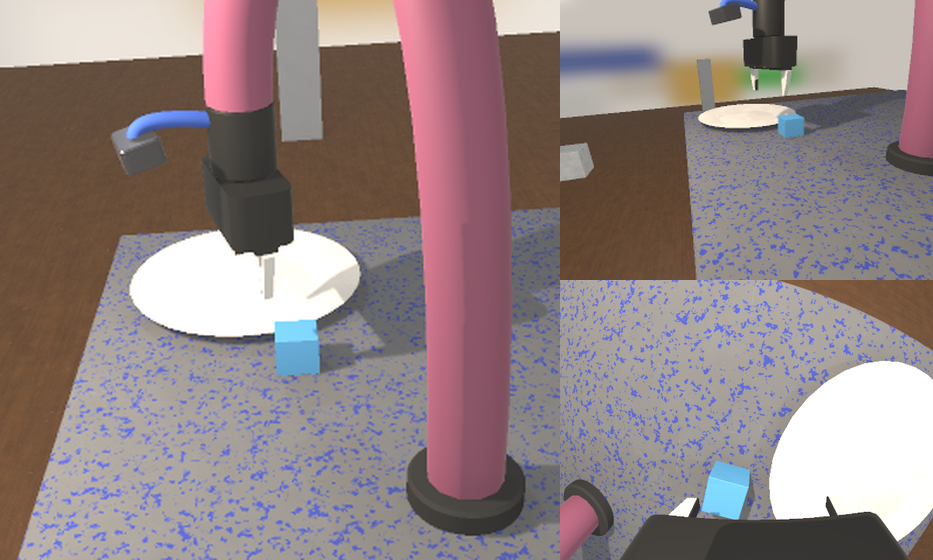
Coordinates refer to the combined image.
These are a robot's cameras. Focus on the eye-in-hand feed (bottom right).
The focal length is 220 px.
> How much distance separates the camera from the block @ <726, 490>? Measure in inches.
about 7.8 inches
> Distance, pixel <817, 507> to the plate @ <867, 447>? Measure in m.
about 0.090 meters
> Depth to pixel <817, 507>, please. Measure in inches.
about 9.3 inches
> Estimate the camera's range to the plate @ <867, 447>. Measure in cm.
about 21.9 centimeters
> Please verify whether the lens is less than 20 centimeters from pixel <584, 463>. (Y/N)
N
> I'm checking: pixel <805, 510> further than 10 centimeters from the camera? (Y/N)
Y
